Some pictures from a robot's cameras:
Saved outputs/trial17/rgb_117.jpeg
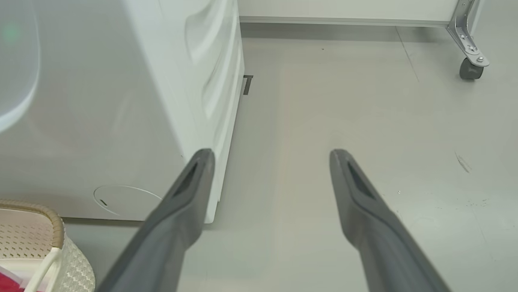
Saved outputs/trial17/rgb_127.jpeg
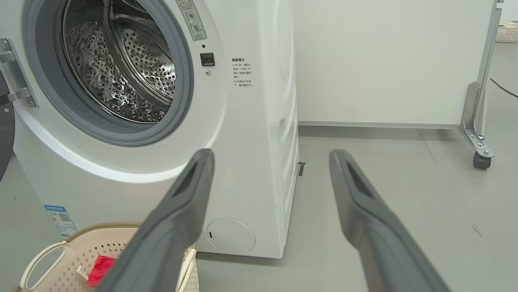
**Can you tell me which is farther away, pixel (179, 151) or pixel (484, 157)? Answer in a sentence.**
In this photo, of pixel (179, 151) and pixel (484, 157), the more distant one is pixel (484, 157).

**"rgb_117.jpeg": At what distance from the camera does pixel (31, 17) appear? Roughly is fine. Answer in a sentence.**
Measured from the camera, pixel (31, 17) is 242 millimeters away.

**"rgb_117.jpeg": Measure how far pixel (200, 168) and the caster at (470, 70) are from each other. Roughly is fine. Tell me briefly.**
Straight-line distance, pixel (200, 168) to the caster at (470, 70): 839 millimeters.

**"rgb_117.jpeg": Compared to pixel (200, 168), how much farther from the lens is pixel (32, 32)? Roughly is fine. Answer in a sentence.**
The additional distance from the camera to pixel (32, 32), beyond pixel (200, 168), is 152 millimeters.

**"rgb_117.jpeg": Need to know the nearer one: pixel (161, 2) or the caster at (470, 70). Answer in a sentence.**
When pixel (161, 2) and the caster at (470, 70) are compared by distance to the camera, the closer is pixel (161, 2).

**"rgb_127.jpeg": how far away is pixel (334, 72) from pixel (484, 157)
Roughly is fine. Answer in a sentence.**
Between pixel (484, 157) and pixel (334, 72), the distance is 532 millimeters.

